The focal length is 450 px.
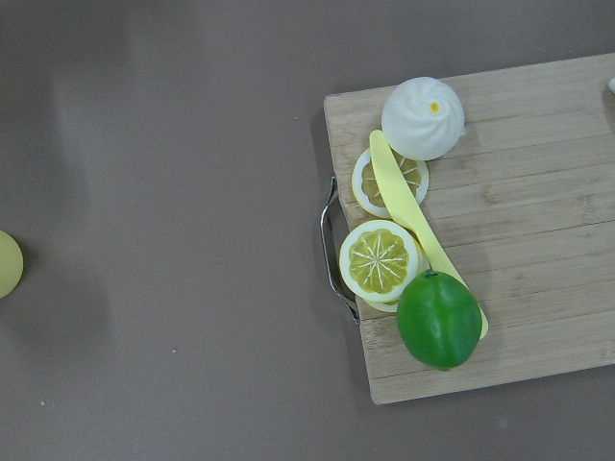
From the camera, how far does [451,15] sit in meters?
0.36

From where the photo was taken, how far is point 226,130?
35.5cm

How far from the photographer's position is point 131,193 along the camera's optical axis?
13.83 inches

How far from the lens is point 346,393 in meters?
0.35

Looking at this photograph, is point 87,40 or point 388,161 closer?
point 388,161

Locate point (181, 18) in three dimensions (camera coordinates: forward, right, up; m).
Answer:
(0.360, -0.102, 0.173)

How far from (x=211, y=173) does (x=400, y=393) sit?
0.730 ft

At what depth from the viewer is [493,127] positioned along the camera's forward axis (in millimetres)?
343

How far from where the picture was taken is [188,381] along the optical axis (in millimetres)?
344

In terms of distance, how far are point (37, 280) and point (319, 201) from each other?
22.8cm

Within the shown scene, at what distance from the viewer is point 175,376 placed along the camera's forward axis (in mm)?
344

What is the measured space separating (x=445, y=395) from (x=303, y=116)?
0.25m

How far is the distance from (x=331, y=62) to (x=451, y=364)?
246 millimetres

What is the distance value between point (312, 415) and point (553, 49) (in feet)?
1.16

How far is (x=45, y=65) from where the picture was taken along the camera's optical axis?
0.36 metres

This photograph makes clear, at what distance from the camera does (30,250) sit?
0.35 m

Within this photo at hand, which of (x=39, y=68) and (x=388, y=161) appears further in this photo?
(x=39, y=68)

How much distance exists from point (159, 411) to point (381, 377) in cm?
17.2

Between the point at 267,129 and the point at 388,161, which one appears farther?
the point at 267,129

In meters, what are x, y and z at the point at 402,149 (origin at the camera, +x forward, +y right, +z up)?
(0.320, 0.068, 0.060)

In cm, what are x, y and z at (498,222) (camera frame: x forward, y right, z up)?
(34.0, 14.5, 0.8)
